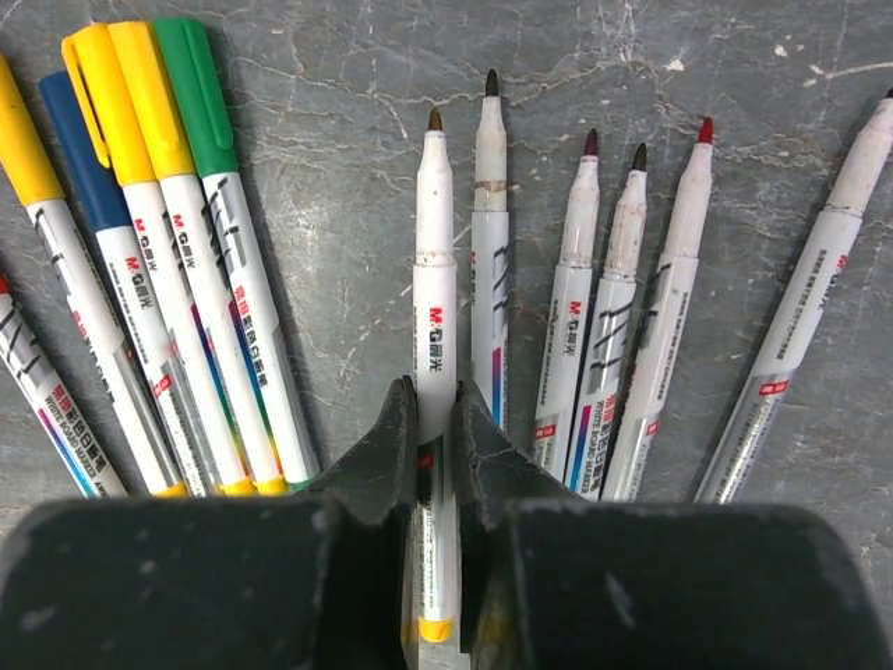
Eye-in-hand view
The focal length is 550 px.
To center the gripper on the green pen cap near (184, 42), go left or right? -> Left.
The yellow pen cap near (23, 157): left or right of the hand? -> Left.
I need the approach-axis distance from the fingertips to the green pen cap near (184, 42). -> 65 mm.
